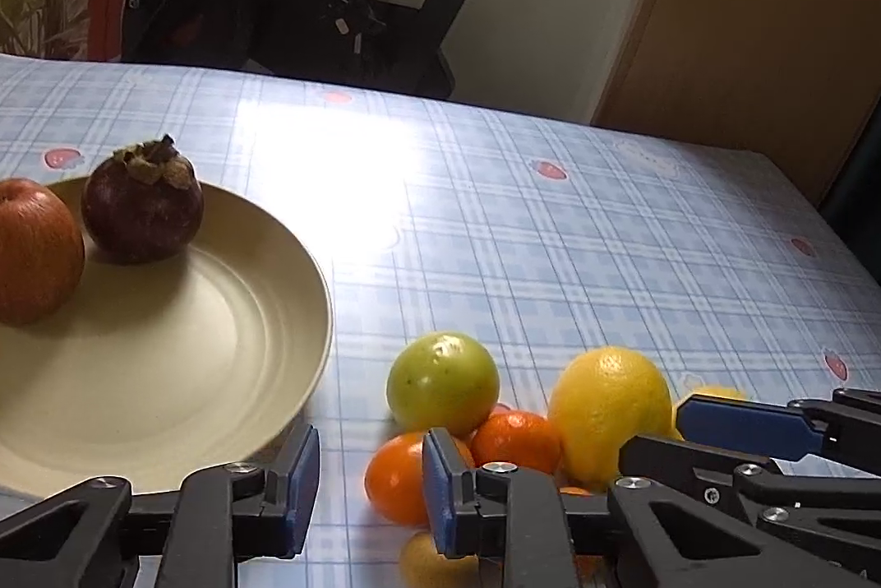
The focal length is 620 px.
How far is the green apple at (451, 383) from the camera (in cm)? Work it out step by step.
Real size ≈ 4.6 cm
Edge pixels: (388, 377), (499, 388)
Size in the image = √((499 - 388)² + (388 - 377)²) = 112 px
Depth = focal length × real size / size in the image = 620 × 4.6 / 112 = 25.5 cm
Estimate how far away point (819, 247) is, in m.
0.478
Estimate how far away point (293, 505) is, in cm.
10.5
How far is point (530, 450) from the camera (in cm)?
22.9
